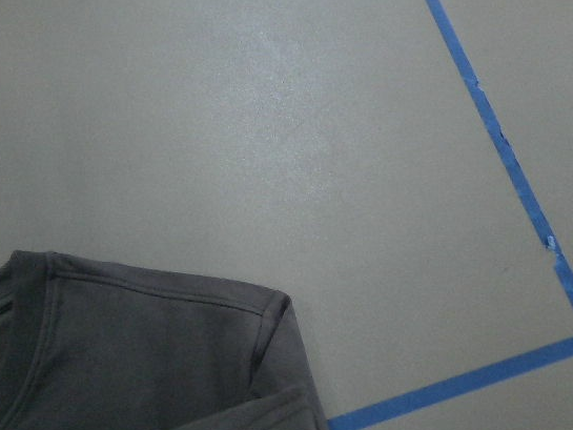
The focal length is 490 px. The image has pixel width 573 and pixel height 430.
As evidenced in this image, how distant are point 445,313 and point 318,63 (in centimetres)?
18.6

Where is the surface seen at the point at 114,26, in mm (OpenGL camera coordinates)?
(-122, 133, -339)

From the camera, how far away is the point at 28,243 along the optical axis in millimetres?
285

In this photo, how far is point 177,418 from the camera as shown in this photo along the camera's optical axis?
26.0cm

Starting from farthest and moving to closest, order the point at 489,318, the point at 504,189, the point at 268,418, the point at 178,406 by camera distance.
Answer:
1. the point at 504,189
2. the point at 489,318
3. the point at 178,406
4. the point at 268,418

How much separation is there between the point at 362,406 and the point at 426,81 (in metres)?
0.22

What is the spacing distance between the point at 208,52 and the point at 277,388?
0.740 feet

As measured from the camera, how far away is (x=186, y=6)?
1.145ft

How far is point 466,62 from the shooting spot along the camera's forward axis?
34.8 centimetres

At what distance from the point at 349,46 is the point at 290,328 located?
20.1cm

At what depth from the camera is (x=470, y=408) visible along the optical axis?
27.3 centimetres

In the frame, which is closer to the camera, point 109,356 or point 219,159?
point 109,356

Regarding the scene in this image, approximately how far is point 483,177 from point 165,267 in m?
0.21

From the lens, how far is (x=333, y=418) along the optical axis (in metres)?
0.27

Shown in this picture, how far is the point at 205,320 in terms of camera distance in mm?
277

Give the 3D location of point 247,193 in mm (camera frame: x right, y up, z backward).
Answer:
(-25, 13, -305)

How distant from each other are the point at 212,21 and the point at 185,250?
17.0 centimetres

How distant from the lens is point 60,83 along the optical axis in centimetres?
32.0

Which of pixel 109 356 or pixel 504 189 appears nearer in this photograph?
pixel 109 356

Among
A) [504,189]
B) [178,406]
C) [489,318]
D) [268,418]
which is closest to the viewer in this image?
[268,418]

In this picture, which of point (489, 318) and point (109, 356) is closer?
point (109, 356)

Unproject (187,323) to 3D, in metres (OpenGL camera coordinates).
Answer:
(-0.056, -0.062, -0.276)

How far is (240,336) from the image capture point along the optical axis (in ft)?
0.90
